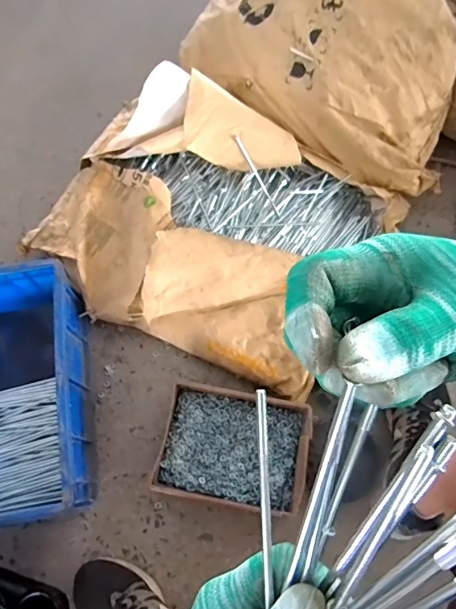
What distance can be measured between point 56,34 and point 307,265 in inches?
47.69

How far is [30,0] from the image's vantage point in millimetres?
1134

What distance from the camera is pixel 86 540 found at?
715mm

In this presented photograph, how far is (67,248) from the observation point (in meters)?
0.817

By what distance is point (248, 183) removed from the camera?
2.977ft

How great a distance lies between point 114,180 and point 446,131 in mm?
703

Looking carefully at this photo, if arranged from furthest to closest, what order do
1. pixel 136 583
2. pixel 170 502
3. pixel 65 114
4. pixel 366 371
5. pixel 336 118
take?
pixel 65 114, pixel 336 118, pixel 170 502, pixel 136 583, pixel 366 371

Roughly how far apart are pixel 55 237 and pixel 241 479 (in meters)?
0.556

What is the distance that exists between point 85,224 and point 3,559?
579 mm

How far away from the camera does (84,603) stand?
25.41 inches

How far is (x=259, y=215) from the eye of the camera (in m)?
0.876

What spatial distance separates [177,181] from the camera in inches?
34.84

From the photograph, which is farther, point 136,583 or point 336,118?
point 336,118

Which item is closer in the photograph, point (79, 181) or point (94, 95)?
point (79, 181)

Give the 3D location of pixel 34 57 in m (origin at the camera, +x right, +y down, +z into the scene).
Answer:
(-0.473, -0.603, 1.093)

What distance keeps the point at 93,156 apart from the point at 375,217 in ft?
1.870

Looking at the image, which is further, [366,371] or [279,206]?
[279,206]

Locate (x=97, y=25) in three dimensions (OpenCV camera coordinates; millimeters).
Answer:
(-344, -736, 1186)

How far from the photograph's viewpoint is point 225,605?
22.8 cm

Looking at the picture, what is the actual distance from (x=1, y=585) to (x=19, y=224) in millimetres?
655

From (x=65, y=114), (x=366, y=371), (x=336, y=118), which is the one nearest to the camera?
(x=366, y=371)

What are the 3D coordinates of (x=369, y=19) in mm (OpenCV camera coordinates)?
(249, -501, 788)

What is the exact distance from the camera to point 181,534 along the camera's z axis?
2.338ft
